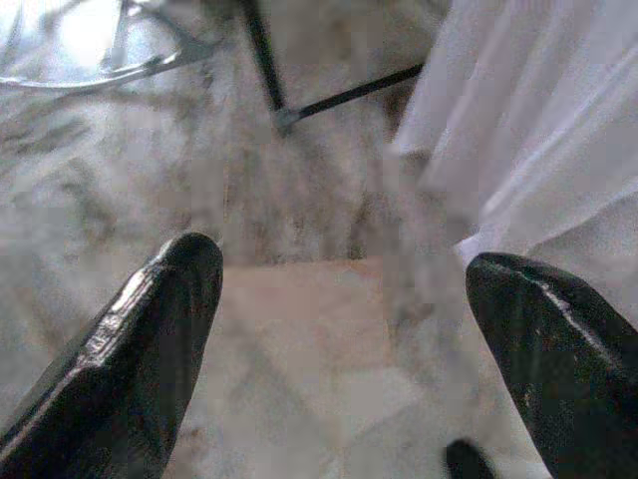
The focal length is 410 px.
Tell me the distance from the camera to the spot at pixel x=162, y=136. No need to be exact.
~958 mm.
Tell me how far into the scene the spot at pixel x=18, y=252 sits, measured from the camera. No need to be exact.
~853 mm.
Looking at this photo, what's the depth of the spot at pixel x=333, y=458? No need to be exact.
~677 mm.
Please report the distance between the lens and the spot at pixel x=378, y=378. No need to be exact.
~728 mm.
